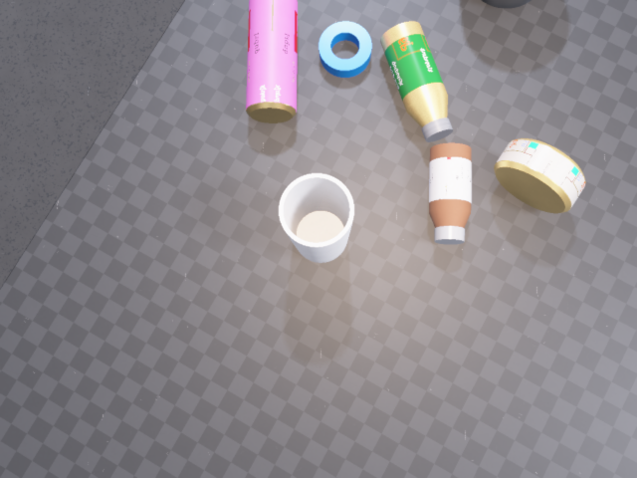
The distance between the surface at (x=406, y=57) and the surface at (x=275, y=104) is 14.5 cm.
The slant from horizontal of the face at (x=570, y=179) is 35 deg.
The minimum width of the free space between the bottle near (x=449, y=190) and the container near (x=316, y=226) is 8.4 cm.
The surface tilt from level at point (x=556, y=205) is 90 deg.
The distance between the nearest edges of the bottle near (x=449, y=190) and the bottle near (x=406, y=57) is 1.0 cm.
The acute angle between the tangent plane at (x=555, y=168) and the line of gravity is 82 deg.
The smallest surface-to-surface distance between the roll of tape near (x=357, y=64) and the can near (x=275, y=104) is 2.4 cm.
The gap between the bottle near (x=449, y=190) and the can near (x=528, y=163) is 2.2 cm.
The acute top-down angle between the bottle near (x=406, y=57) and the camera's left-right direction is 72 deg.
